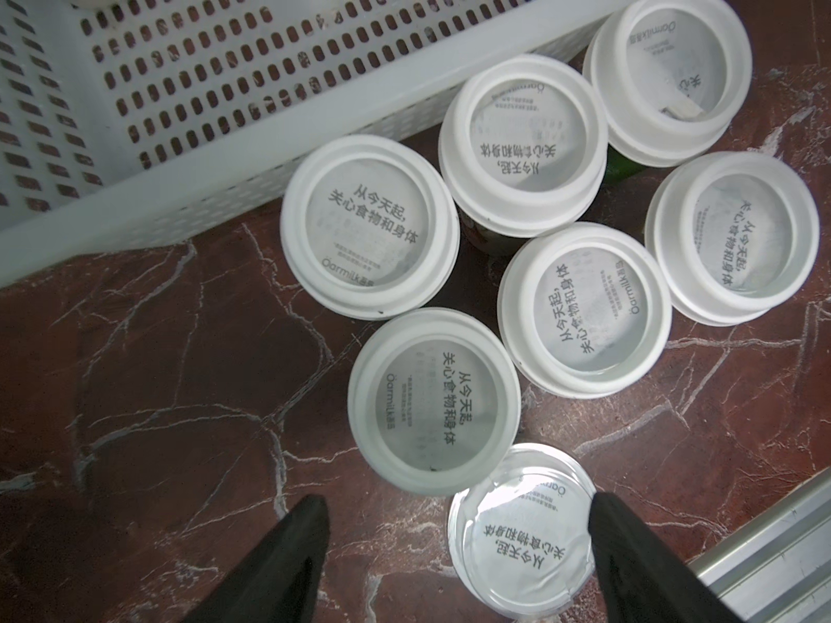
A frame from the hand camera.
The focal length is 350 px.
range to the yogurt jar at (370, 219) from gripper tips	11 centimeters.
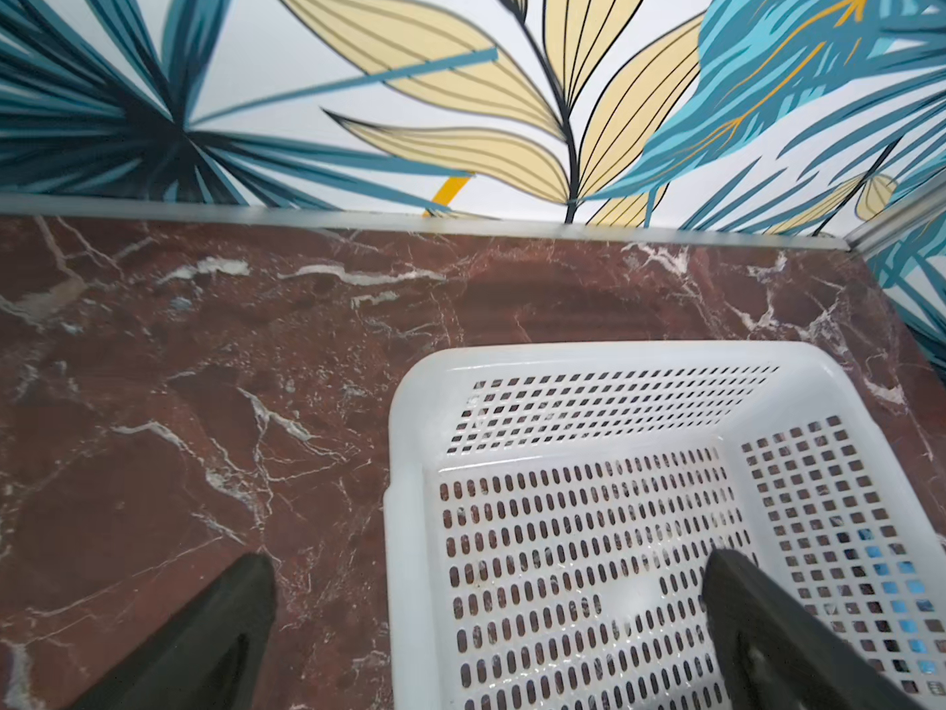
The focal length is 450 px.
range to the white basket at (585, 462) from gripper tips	27 centimeters.
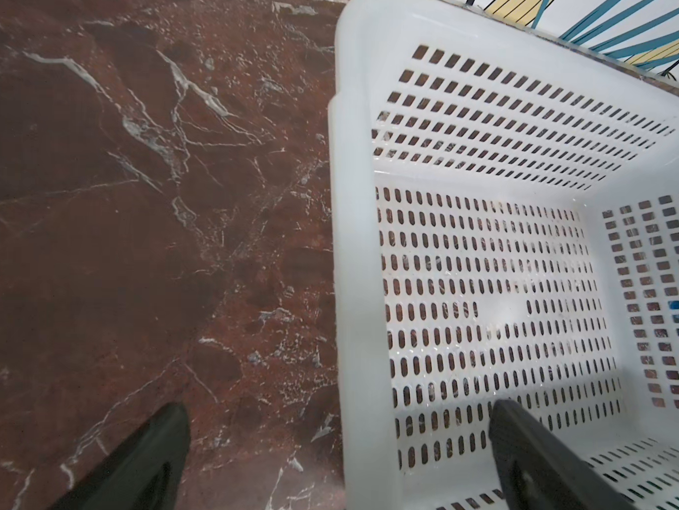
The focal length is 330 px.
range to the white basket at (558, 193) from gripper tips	31 centimeters.
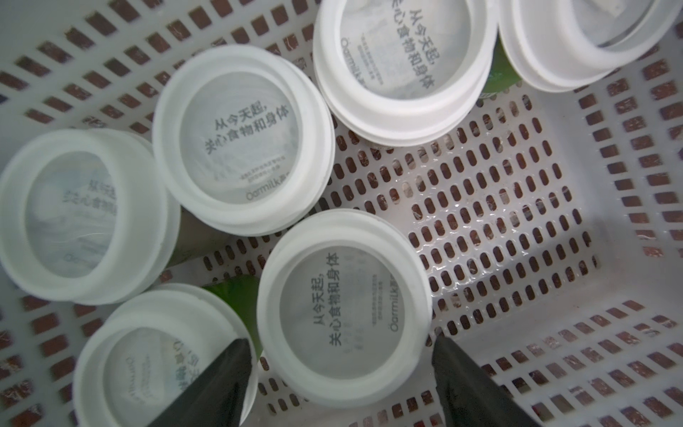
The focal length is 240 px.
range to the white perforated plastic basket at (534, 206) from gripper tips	16 centimeters.
